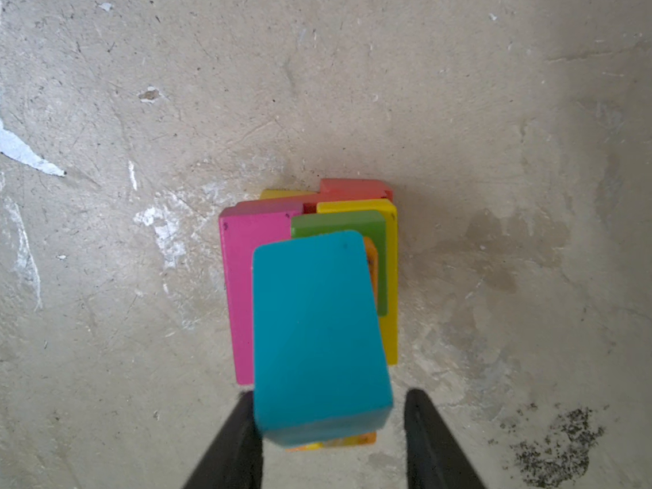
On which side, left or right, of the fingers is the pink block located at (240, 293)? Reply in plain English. From the hand's current position, the pink block located at (240, 293) is to the left.
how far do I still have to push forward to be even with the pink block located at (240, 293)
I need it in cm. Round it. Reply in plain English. Ignoring sideways offset, the pink block located at (240, 293) is ahead of the fingertips along the tool axis by 5 cm.
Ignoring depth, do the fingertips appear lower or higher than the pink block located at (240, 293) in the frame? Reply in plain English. The fingertips are lower in the frame.
